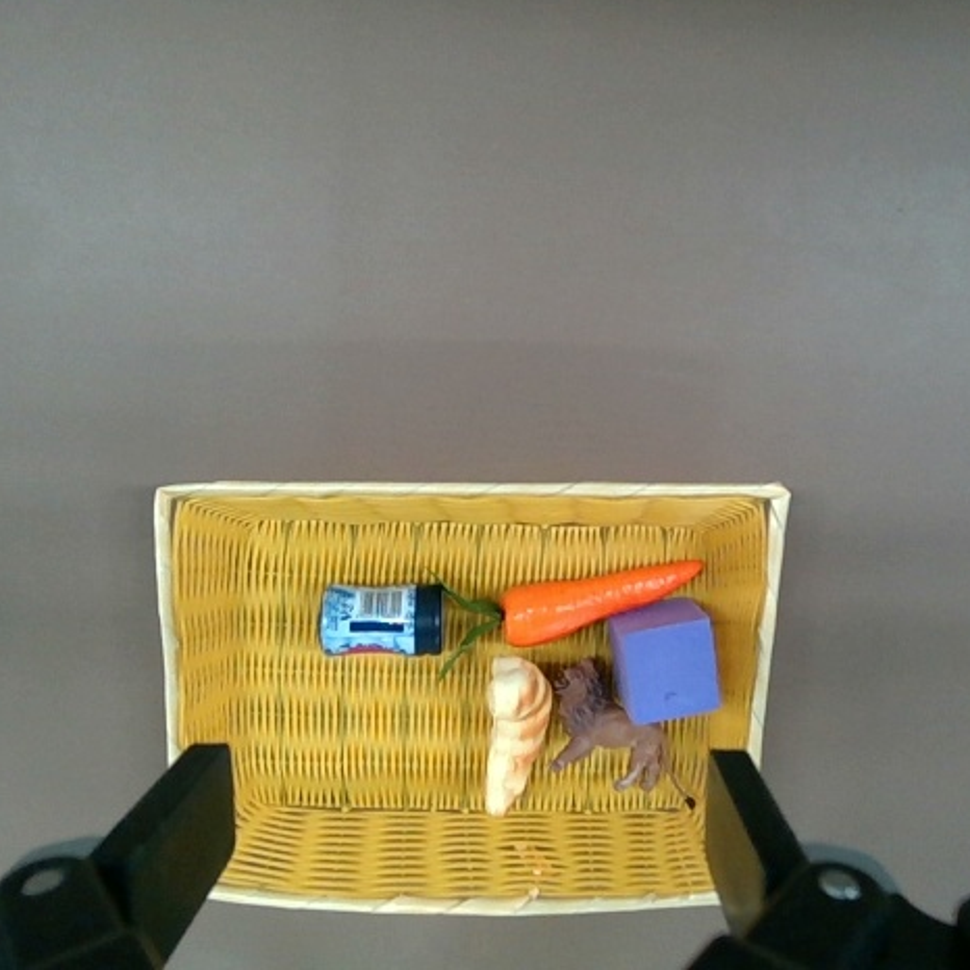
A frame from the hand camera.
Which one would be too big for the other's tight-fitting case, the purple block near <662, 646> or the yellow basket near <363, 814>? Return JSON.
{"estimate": "the yellow basket"}

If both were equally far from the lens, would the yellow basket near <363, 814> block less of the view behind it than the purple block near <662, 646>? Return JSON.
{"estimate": "no"}

